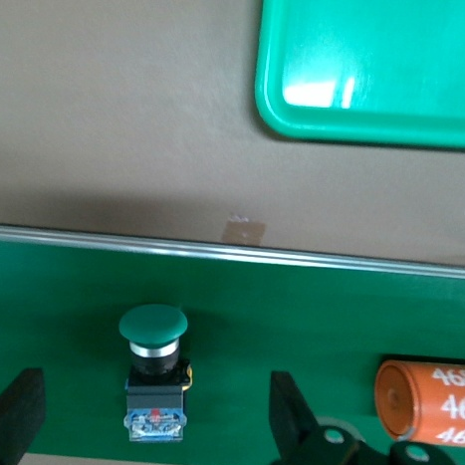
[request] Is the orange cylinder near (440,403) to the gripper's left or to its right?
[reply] Right, that's it.
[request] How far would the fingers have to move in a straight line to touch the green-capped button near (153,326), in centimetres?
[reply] 6.1 cm in a straight line.
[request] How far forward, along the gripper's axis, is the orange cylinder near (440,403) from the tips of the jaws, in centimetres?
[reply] It's 4.0 cm.
